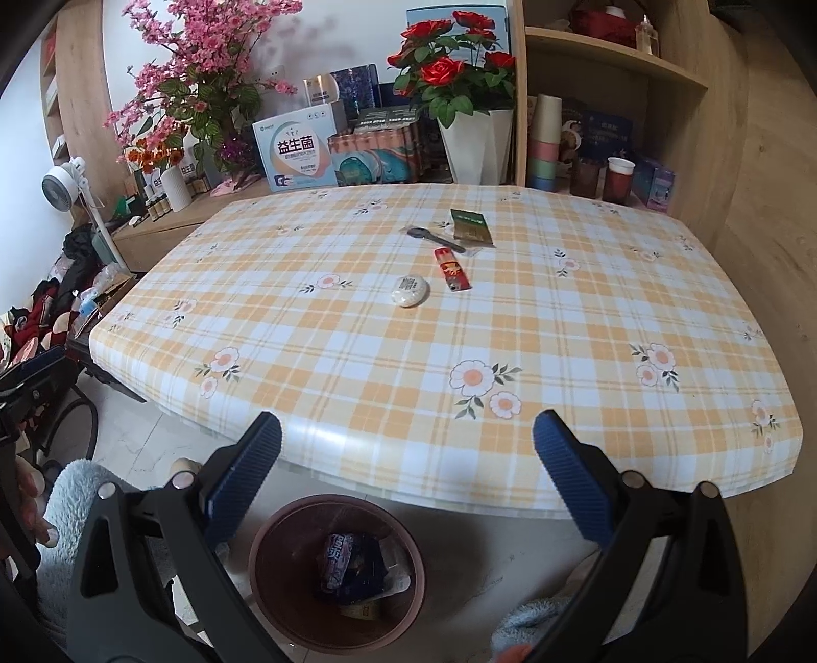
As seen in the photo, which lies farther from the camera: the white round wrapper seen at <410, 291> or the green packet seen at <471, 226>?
The green packet is further.
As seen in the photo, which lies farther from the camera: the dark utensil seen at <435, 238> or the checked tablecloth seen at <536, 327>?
The dark utensil is further.
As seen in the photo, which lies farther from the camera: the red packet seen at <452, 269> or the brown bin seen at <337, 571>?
The brown bin is further.
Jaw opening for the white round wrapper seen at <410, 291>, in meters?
Just about 0.042 m.
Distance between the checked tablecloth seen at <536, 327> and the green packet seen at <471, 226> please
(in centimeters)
Around 20.5 cm.
